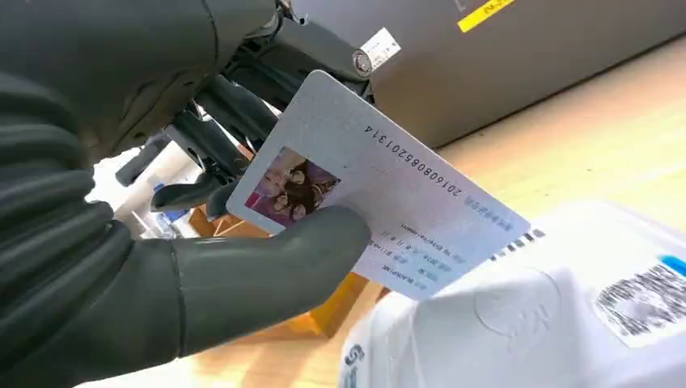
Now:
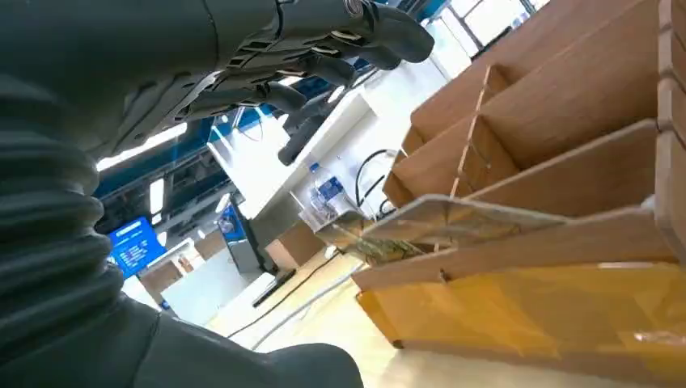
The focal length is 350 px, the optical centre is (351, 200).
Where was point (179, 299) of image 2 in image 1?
out of view
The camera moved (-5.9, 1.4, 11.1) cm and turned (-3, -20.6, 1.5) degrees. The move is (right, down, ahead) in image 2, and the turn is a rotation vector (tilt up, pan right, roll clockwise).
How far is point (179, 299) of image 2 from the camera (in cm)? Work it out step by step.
In image 1: out of view, so can't triangulate
Estimated depth: about 148.3 cm
